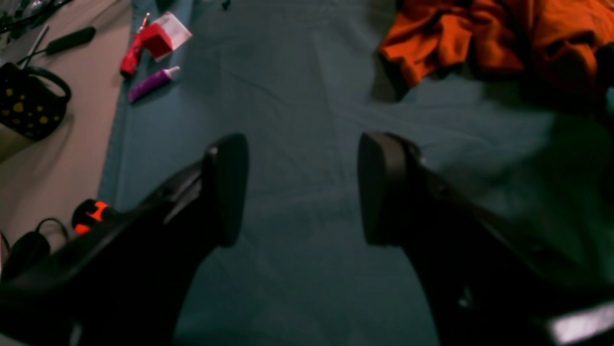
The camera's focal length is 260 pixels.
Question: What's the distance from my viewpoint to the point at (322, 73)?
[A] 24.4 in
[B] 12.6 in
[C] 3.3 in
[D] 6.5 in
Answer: B

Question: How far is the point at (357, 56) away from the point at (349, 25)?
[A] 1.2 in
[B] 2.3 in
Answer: B

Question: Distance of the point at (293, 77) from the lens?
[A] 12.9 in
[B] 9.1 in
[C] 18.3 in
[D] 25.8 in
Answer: A

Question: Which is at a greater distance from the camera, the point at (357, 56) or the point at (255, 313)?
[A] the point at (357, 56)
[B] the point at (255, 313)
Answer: A

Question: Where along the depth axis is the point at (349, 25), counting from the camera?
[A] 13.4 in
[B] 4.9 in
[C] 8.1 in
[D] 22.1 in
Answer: A

